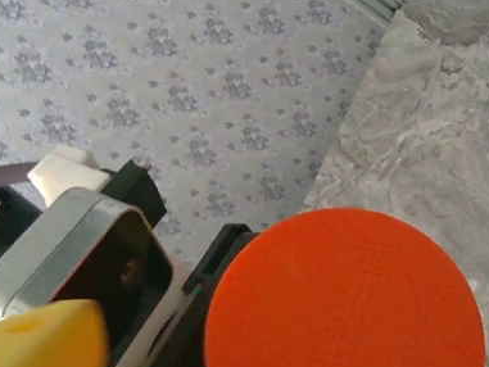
Query: What's the spacing between the jaw tips and the orange cap near 344,325?
Result: About 9 mm.
